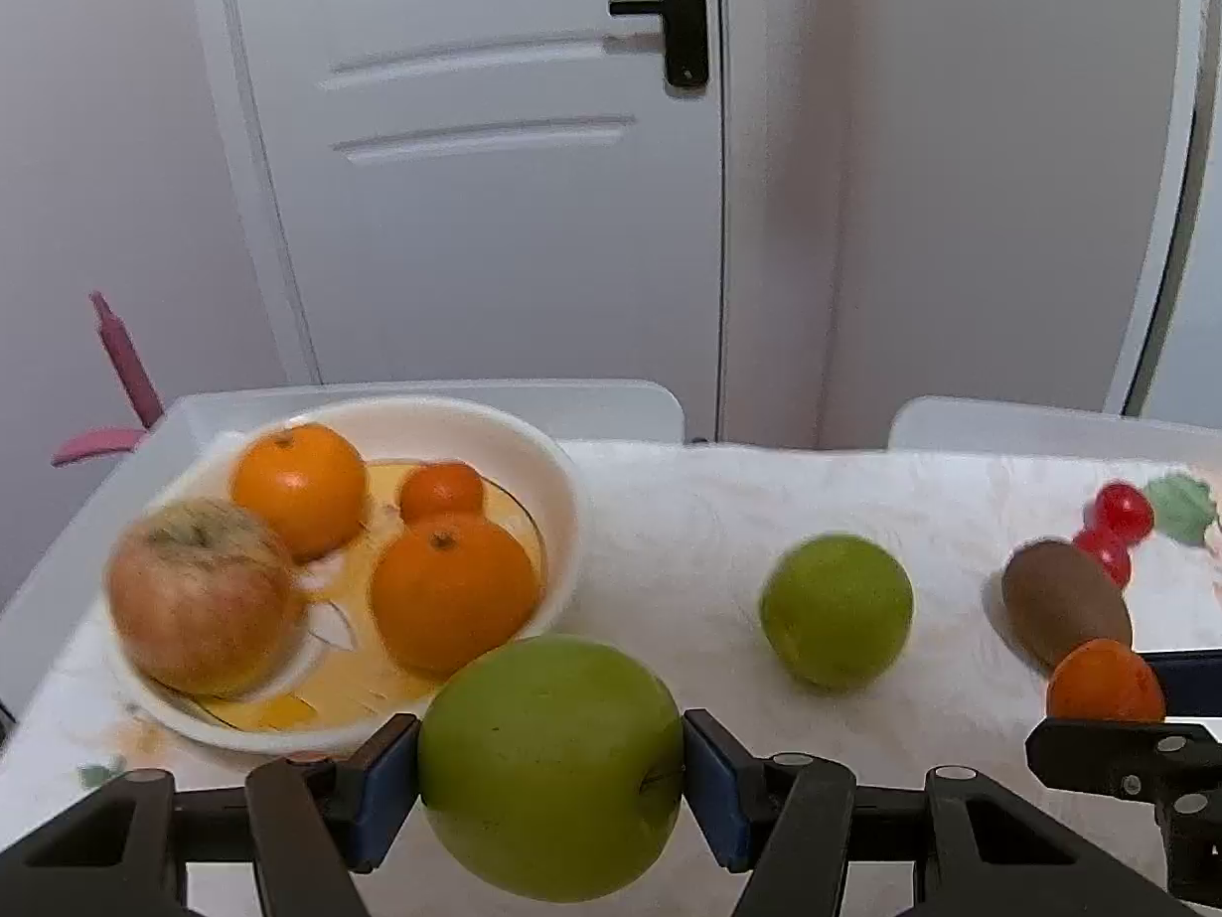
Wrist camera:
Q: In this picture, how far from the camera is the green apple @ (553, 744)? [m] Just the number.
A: 0.123
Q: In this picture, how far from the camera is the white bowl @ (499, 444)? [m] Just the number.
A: 0.332
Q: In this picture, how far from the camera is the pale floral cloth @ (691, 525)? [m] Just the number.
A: 0.319
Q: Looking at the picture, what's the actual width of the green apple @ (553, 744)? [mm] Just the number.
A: 48
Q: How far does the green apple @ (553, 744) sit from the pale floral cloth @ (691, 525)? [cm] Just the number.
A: 21.1
